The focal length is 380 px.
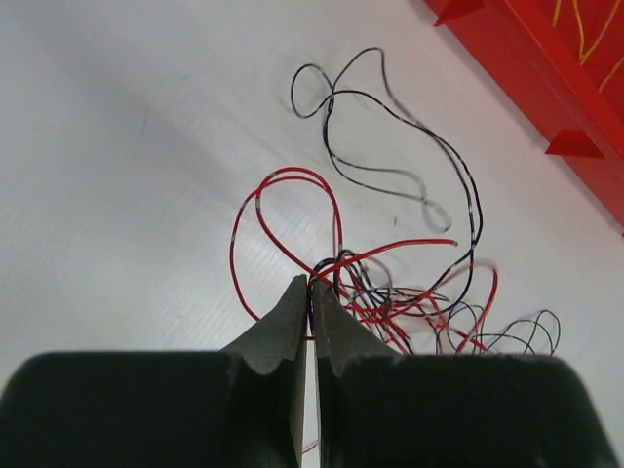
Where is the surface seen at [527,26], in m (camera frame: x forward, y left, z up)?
(0.190, -0.118, 0.113)

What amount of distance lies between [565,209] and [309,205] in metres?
0.250

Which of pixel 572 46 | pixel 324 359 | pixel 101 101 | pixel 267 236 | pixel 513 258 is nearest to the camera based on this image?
pixel 324 359

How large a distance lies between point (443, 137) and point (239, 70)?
156 mm

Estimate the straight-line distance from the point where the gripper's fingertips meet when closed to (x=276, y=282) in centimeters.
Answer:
12.5

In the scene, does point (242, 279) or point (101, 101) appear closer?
point (101, 101)

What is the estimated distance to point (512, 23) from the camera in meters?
0.194

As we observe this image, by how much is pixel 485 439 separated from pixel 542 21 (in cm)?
23.7

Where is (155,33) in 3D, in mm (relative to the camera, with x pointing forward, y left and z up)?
(211, 82, 118)

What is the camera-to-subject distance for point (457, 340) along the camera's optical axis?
344mm

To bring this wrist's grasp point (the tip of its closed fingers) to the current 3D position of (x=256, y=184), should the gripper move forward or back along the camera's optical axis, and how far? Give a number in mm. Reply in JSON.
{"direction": "forward", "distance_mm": 100}

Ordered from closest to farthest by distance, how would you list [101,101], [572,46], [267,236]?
[101,101], [267,236], [572,46]

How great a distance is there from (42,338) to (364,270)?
220 millimetres

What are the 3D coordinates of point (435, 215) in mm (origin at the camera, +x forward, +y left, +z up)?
(299, -106, 22)

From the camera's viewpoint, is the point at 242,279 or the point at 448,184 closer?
the point at 242,279

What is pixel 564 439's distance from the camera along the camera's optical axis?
2.8 cm

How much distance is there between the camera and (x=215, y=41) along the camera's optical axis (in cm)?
22.0

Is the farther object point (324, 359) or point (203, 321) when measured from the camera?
point (203, 321)

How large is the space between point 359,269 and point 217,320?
111 millimetres

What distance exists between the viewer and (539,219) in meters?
0.335

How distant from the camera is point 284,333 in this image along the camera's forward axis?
87 millimetres

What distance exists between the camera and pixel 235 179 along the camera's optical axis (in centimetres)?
24.5

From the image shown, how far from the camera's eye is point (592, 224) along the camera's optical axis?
357 mm

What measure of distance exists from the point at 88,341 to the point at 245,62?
0.663 feet

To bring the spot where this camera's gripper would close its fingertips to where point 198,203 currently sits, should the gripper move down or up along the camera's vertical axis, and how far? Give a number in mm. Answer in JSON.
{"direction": "up", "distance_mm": 43}

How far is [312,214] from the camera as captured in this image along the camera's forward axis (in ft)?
0.878

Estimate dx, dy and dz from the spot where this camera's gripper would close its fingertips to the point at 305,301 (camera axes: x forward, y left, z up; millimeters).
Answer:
(-31, -2, -1)
